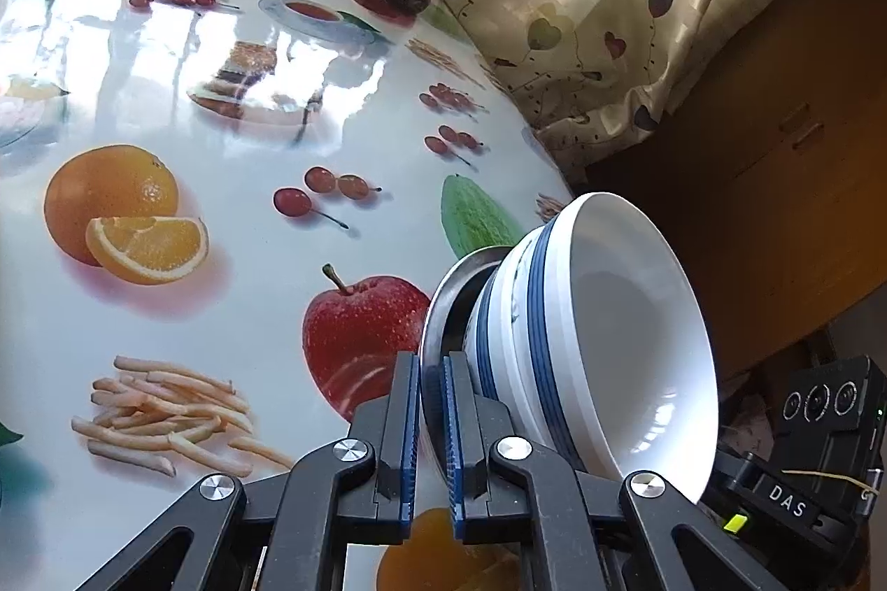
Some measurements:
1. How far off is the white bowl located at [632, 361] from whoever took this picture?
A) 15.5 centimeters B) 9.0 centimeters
A
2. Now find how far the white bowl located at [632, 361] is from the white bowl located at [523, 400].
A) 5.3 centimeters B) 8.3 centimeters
B
